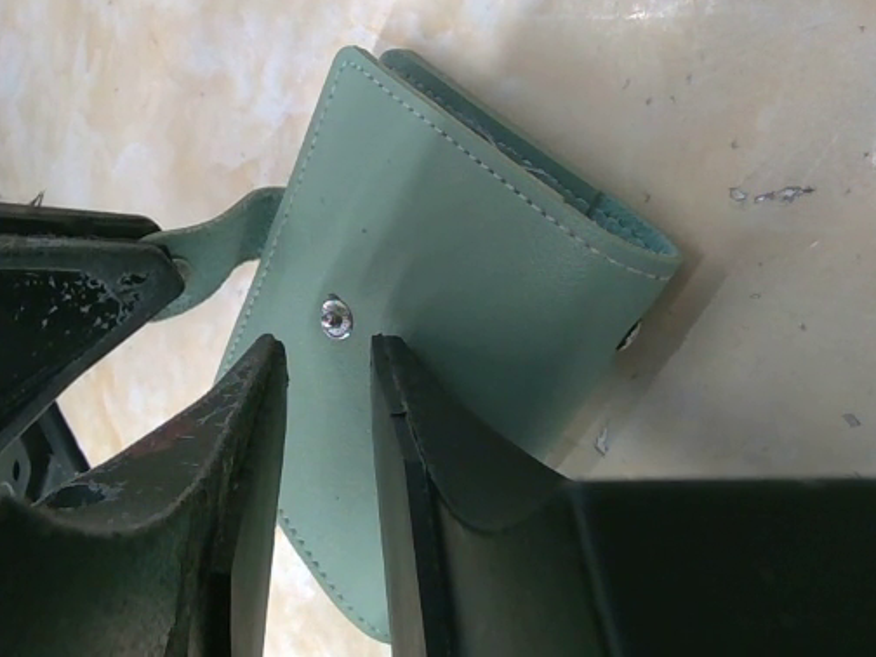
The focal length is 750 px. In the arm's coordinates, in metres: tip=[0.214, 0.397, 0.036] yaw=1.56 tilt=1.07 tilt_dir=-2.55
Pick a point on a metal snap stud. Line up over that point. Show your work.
Metal snap stud: at (332, 310)
Where the gripper would land: (360, 343)
Error right in the image ≈ -0.007 m
Error up in the image ≈ 0.006 m
Image right, in the arm's axes = (cos(yaw), sin(yaw)) = (cos(1.56), sin(1.56)) = (0.011, 1.000)
Image up, in the arm's axes = (-sin(yaw), cos(yaw)) = (-1.000, 0.011)
Move = error right × image right + error up × image up = -0.007 × (0.011, 1.000) + 0.006 × (-1.000, 0.011) = (-0.006, -0.007) m
New position = tip + move = (0.214, 0.397) + (-0.006, -0.007) = (0.208, 0.390) m
Distance to move = √((-0.006)² + (-0.007)²) = 0.009 m
Lined up before moving (within 0.02 m)? 0.009 < 0.02, so yes
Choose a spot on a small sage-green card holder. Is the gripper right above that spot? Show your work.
Small sage-green card holder: at (482, 258)
Where the gripper would land: (360, 343)
Error right in the image ≈ 0.031 m
Error up in the image ≈ 0.019 m
Image right, in the arm's axes = (cos(yaw), sin(yaw)) = (cos(1.56), sin(1.56)) = (0.011, 1.000)
Image up, in the arm's axes = (-sin(yaw), cos(yaw)) = (-1.000, 0.011)
Move = error right × image right + error up × image up = 0.031 × (0.011, 1.000) + 0.019 × (-1.000, 0.011) = (-0.019, 0.031) m
New position = tip + move = (0.214, 0.397) + (-0.019, 0.031) = (0.195, 0.428) m
Distance to move = √((-0.019)² + 0.031²) = 0.036 m
Lined up (within 0.02 m)? 0.036 ≥ 0.02, so no
